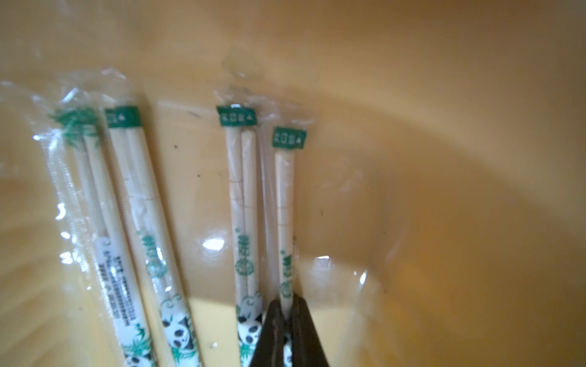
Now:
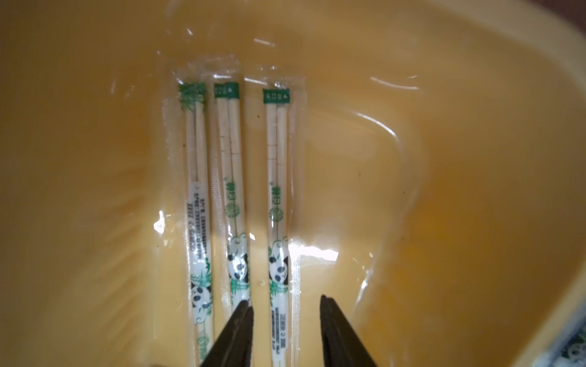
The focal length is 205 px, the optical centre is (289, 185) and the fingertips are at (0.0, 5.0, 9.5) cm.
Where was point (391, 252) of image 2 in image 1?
[371, 306]
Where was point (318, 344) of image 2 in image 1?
out of view
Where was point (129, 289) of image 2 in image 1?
[48, 362]
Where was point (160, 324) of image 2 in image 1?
out of view
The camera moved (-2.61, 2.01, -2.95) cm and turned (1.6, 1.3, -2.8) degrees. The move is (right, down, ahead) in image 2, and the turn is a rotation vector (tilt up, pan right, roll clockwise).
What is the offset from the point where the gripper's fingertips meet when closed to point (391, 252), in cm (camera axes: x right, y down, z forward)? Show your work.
Same point in image 1: (371, 306)
Lens distortion: small
With the camera's turn undone = (371, 306) rotated by (-1.6, -1.3, 2.8) degrees = (361, 317)
Shift in y = 317 − 252 = 65 px
Pixels from centre = 317 − 185 = 132 px
Depth = (focal length × move down − pixels from centre × move ahead) / shift = (205 × 2.01 − 132 × (-2.95)) / 65 = (412.05 − (-389.4)) / 65 = 801.45 / 65 = 12.3 cm
Right of the camera ≈ 6.1 cm
Down from the camera ≈ 3.8 cm
From the fingertips = (right, down, depth) − fingertips = (6.1, 3.8, 12.3) − (0.0, 5.0, 9.5) = (6.1, -1.2, 2.8) cm
Would the fingertips close on that exact spot? no
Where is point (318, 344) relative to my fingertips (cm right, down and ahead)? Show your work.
Same point in image 1: out of view, so can't triangulate
Depth by eye ≈ 14.3 cm
Right of the camera ≈ 2.0 cm
Down from the camera ≈ 10.4 cm
From the fingertips = (right, down, depth) − fingertips = (2.0, 10.4, 14.3) − (0.0, 5.0, 9.5) = (2.0, 5.4, 4.8) cm
Would the fingertips close on that exact spot? no
